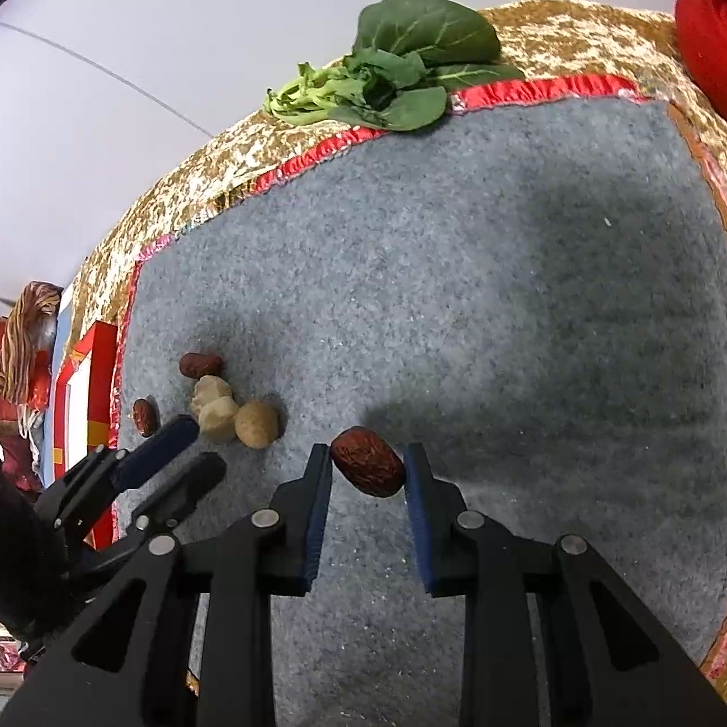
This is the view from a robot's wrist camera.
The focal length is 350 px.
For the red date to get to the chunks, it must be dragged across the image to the left.
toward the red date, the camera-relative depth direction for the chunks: closer
